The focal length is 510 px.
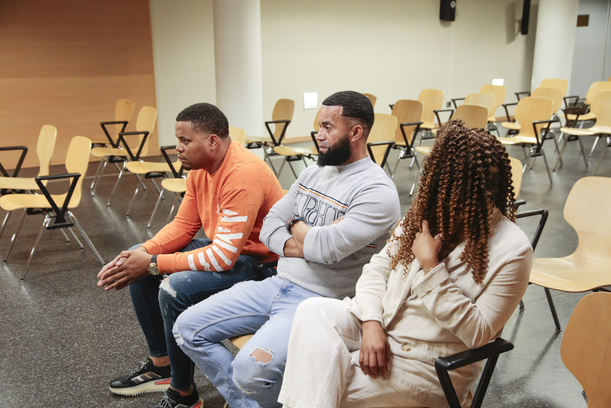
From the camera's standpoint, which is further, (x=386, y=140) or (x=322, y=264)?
(x=386, y=140)

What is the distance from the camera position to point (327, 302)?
4.83ft

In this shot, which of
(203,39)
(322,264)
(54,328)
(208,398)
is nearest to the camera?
(322,264)

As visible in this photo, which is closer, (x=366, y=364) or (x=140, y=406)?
(x=366, y=364)

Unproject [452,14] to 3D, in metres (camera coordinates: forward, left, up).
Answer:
(9.88, -2.85, 3.67)

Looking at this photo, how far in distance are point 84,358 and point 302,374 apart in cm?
151

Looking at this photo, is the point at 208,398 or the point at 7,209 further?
the point at 7,209

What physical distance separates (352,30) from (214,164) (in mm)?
7458

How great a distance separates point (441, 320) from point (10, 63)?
7.17 meters

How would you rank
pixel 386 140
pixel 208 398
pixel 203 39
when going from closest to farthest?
pixel 208 398 < pixel 386 140 < pixel 203 39

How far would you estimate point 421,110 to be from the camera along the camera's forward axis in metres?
5.75

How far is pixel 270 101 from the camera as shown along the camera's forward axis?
830 cm

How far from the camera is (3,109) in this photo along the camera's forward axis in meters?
6.74

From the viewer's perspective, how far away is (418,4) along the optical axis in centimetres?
949

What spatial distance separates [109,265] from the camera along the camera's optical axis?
1.87m

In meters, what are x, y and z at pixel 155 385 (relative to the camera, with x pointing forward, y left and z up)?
(2.10, 0.62, -0.75)

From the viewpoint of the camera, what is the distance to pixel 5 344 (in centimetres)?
254

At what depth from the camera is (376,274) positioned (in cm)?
153

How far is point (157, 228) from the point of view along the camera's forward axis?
4324 mm

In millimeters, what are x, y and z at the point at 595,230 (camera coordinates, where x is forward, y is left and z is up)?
(2410, -1371, -125)

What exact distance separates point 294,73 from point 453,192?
7423mm

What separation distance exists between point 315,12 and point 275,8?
0.74 m

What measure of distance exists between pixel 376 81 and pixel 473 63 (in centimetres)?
269
